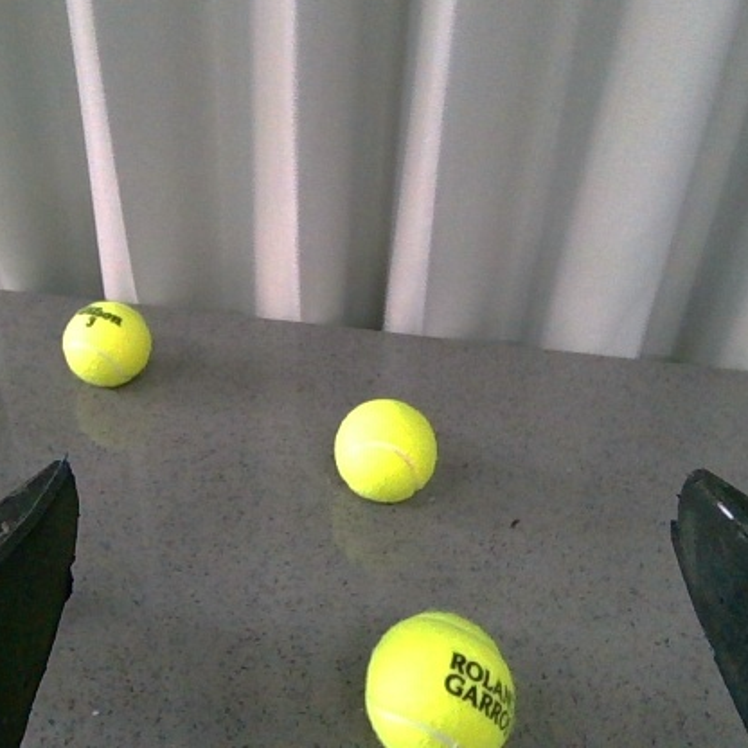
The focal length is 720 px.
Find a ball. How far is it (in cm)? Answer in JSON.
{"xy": [439, 684], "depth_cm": 29.9}
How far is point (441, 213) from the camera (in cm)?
62.0
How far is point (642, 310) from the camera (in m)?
0.650
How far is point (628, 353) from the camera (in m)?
0.674
